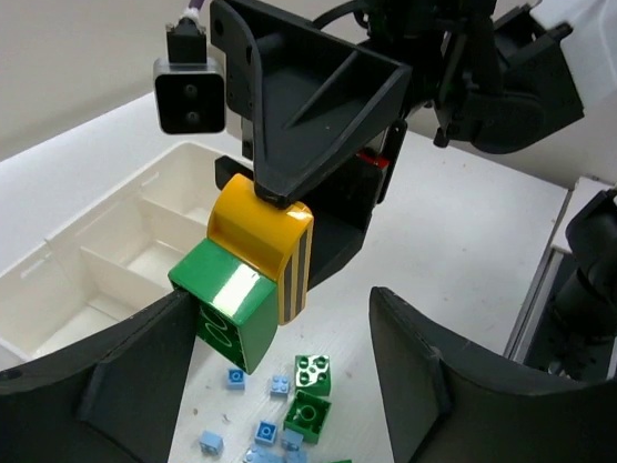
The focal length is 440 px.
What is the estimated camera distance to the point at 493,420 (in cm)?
5.5

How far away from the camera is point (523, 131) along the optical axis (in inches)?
10.52

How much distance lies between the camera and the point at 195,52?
258 mm

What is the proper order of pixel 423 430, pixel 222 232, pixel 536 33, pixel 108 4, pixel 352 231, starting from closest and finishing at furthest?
pixel 423 430 → pixel 222 232 → pixel 352 231 → pixel 536 33 → pixel 108 4

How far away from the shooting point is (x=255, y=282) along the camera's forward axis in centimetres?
13.9

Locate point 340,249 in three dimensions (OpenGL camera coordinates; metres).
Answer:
(0.016, -0.009, -0.222)

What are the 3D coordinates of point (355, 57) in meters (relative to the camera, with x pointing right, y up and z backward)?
(0.019, 0.070, -0.177)

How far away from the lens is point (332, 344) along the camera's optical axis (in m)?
0.428

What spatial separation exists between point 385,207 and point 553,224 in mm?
228

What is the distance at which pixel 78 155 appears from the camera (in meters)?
0.637

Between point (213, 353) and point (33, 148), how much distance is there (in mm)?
464

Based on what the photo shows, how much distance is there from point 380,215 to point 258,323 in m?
0.449

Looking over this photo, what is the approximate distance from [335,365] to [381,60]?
30.9cm

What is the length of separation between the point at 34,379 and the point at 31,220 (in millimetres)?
553

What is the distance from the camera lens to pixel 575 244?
0.402 metres

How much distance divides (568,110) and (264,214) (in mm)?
221

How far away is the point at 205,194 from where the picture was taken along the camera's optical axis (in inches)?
21.34

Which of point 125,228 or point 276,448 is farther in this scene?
point 125,228

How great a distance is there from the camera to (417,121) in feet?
2.486

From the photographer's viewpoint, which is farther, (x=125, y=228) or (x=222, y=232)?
(x=125, y=228)

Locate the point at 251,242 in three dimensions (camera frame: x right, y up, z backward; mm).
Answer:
(-18, -4, -140)

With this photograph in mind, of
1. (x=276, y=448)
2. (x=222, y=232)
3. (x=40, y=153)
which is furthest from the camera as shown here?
(x=40, y=153)
